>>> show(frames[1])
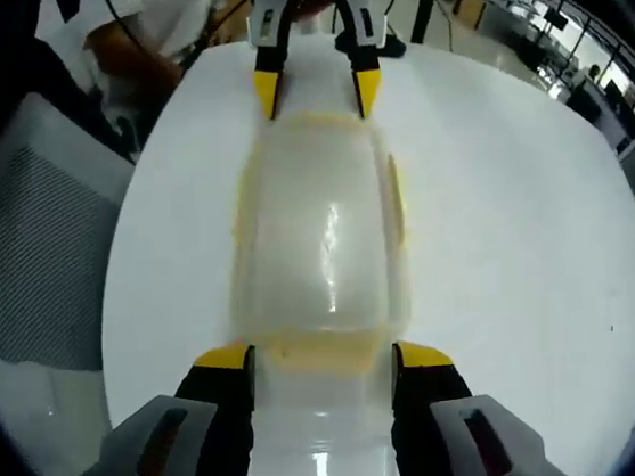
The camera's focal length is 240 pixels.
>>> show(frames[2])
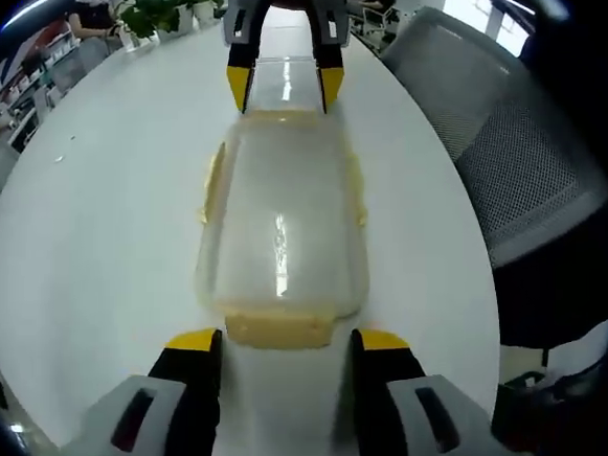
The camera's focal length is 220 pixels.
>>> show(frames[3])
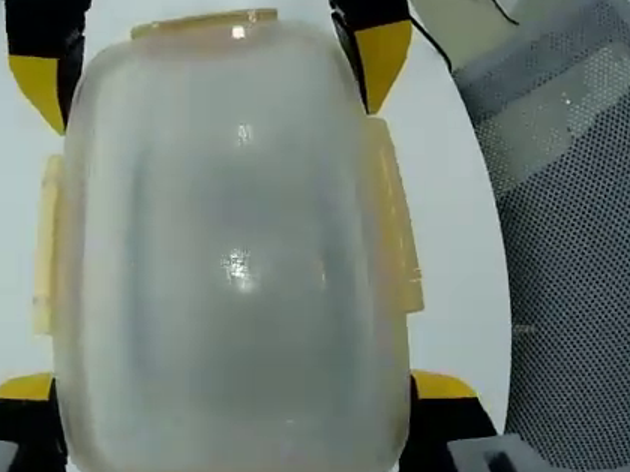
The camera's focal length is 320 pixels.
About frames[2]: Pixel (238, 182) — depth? approximately 171 mm
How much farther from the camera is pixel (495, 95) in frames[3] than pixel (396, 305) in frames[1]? 60 mm
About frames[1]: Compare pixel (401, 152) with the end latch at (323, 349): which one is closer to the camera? the end latch at (323, 349)
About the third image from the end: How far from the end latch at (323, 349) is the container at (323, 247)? approximately 65 mm
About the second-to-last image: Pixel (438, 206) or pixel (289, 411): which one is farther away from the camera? pixel (438, 206)
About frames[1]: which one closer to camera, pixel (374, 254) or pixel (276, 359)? pixel (276, 359)
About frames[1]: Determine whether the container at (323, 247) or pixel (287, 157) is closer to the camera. the container at (323, 247)
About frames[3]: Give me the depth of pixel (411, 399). approximately 88 mm
